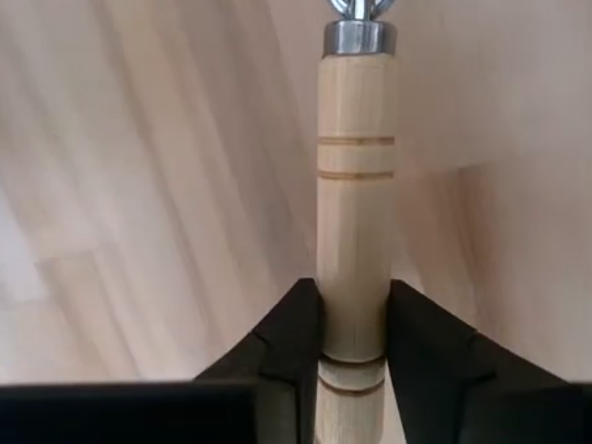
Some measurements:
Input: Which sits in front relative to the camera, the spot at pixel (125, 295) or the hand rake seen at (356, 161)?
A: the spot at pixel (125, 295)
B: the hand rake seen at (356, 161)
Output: B
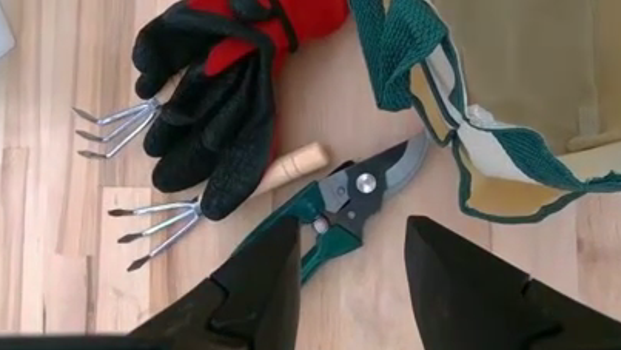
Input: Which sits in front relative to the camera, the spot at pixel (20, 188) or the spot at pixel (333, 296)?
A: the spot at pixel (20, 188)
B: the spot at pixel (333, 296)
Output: B
